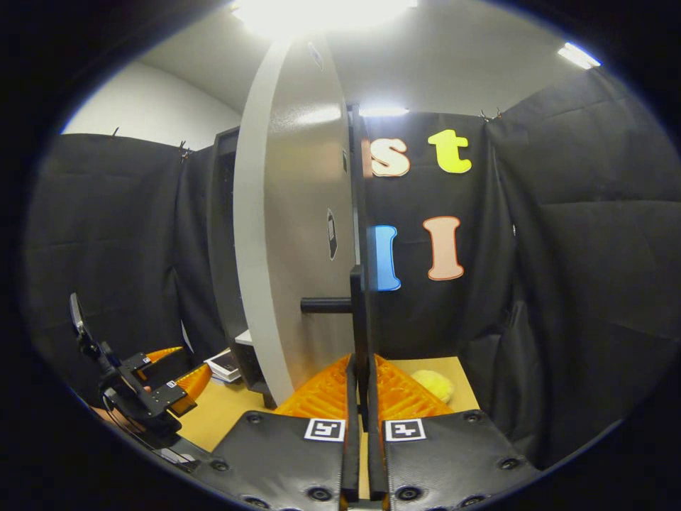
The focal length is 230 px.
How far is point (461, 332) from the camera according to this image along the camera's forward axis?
2.951 feet

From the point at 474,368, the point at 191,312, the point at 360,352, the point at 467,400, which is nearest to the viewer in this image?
the point at 360,352

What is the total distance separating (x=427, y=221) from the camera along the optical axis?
93.9 centimetres

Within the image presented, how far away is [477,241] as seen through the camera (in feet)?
2.941

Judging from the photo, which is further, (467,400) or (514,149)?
(514,149)

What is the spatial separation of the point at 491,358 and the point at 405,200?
36.66 inches

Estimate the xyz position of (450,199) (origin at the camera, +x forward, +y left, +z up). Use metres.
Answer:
(0.921, -0.494, 0.293)

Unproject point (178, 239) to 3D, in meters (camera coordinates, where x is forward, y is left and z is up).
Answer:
(0.985, 0.871, 0.101)

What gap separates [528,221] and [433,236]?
438mm

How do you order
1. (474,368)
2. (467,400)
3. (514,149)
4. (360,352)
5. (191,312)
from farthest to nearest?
1. (191,312)
2. (474,368)
3. (514,149)
4. (467,400)
5. (360,352)

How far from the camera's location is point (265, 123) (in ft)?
0.281

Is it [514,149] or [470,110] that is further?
[470,110]

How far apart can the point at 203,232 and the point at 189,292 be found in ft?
1.163

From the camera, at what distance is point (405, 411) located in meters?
0.066

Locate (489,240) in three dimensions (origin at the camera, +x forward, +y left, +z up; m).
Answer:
(0.864, -0.670, 0.083)

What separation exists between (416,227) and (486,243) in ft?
1.131

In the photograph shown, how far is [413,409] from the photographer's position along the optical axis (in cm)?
6.6

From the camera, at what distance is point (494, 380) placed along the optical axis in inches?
28.07

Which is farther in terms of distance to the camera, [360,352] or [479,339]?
[479,339]

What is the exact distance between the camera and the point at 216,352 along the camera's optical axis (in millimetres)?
961

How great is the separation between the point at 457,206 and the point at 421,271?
0.381m

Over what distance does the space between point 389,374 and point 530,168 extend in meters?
1.015

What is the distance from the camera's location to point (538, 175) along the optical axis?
0.576 metres
